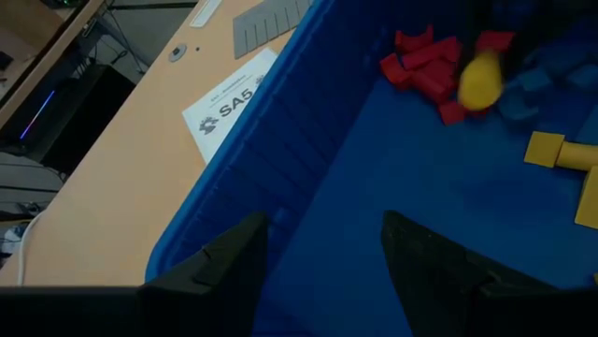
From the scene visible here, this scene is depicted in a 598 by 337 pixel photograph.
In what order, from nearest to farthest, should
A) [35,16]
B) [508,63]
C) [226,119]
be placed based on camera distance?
[508,63] < [226,119] < [35,16]

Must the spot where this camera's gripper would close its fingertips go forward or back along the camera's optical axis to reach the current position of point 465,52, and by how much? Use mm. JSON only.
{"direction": "forward", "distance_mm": 164}

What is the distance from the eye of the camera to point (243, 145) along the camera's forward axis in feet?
1.134

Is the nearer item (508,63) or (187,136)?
(508,63)

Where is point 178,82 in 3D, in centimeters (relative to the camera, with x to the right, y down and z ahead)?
(-34.6, -24.9, 85.1)

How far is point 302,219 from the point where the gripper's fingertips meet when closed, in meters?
0.380

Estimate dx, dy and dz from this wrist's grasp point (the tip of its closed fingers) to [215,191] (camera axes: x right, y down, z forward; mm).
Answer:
(-105, 4, 226)

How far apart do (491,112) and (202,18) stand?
3.038 ft

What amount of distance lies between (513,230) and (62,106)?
201.8 cm

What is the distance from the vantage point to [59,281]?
2.309 feet

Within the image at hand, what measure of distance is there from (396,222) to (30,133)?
85.96 inches

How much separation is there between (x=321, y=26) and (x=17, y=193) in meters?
3.152

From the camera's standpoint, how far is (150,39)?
286.8 centimetres

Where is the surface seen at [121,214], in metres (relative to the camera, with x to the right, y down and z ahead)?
(-0.416, 0.102, 0.697)

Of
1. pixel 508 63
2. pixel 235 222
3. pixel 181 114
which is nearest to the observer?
pixel 508 63

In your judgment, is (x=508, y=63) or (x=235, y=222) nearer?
(x=508, y=63)

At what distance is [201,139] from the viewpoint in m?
0.661

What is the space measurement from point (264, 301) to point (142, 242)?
33.6 centimetres

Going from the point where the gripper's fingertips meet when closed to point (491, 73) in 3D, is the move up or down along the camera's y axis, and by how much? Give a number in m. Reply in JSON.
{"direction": "up", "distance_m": 0.103}

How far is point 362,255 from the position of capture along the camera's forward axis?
423 millimetres

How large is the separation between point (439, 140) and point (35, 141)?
1935 millimetres

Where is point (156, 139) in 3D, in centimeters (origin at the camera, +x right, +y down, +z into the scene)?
(-36.7, -7.8, 76.3)

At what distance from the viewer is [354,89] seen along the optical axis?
49.2 cm

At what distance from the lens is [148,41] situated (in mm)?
2888

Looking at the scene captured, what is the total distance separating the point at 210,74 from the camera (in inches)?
31.49

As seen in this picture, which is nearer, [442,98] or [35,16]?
[442,98]

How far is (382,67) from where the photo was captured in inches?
20.35
